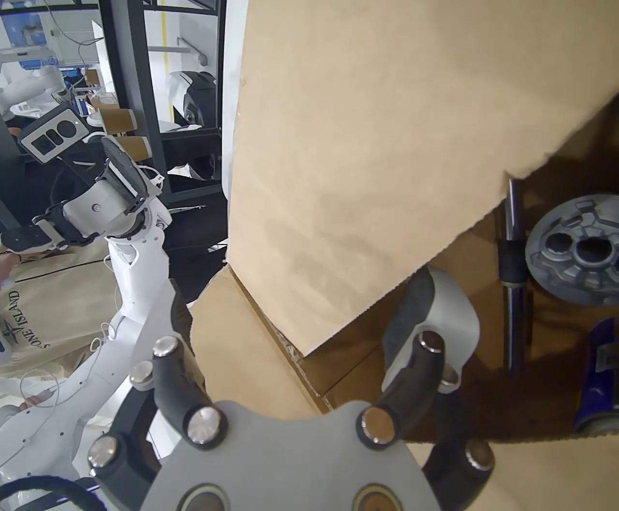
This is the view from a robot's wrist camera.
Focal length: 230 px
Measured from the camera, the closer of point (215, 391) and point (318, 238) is point (318, 238).
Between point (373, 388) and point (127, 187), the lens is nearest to point (373, 388).
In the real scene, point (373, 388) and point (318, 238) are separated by 16 centimeters, point to point.
